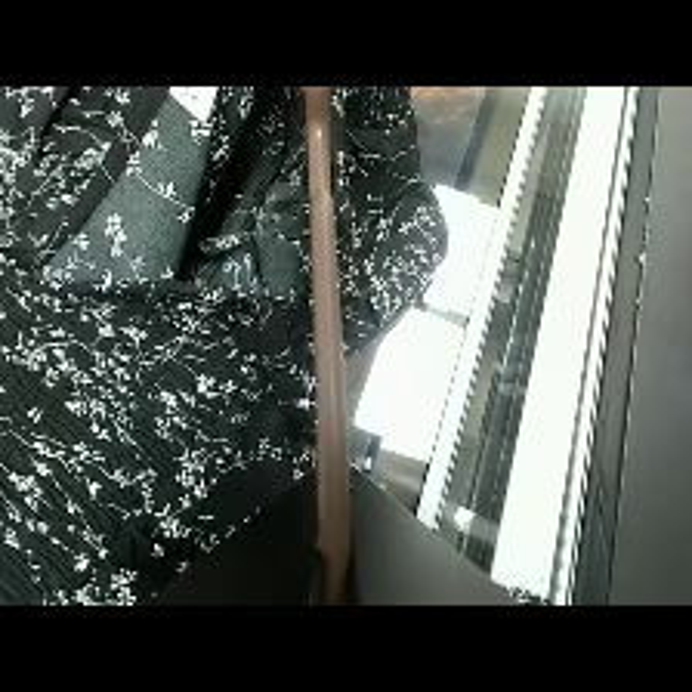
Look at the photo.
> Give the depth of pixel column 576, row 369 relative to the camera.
Around 16.7 in.
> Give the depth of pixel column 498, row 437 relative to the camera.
Around 15.6 in.
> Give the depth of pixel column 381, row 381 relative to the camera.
Around 15.7 in.
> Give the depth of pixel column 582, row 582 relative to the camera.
Around 13.9 in.
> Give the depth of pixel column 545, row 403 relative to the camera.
Around 16.1 in.
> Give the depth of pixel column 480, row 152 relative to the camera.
Around 19.9 in.
